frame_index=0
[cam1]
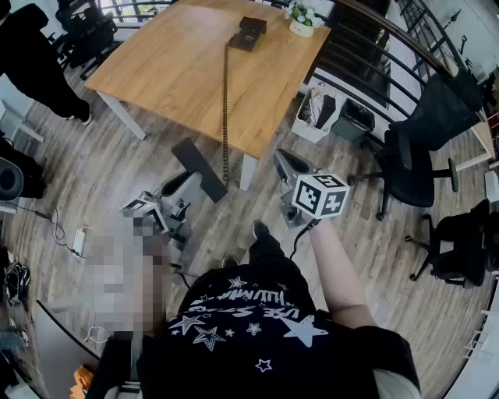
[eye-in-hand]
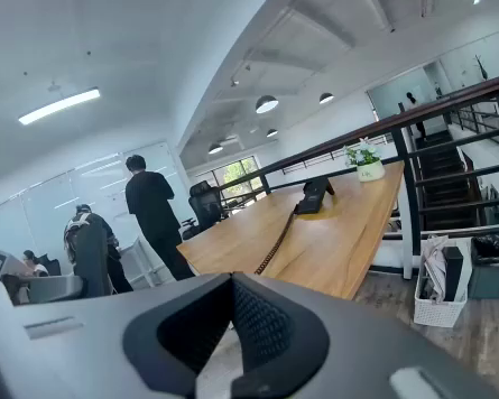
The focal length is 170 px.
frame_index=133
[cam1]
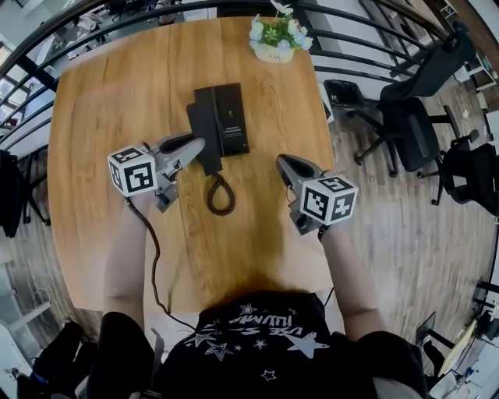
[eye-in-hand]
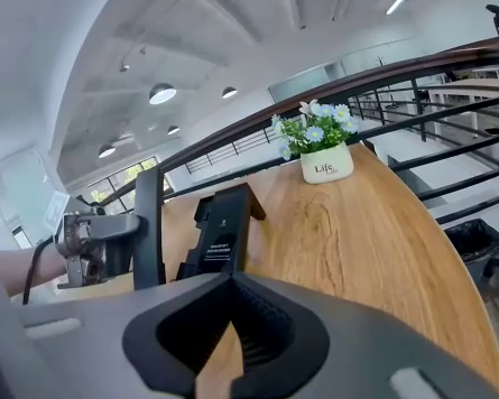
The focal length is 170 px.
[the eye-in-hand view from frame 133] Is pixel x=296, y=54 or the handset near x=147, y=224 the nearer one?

the handset near x=147, y=224

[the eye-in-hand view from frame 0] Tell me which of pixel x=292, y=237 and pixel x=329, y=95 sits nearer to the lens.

pixel x=292, y=237

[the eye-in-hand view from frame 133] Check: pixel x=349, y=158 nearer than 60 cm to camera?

yes

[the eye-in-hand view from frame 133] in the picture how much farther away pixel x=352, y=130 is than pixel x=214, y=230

roughly 4 cm

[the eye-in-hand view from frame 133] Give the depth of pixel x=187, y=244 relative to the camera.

roughly 40 cm

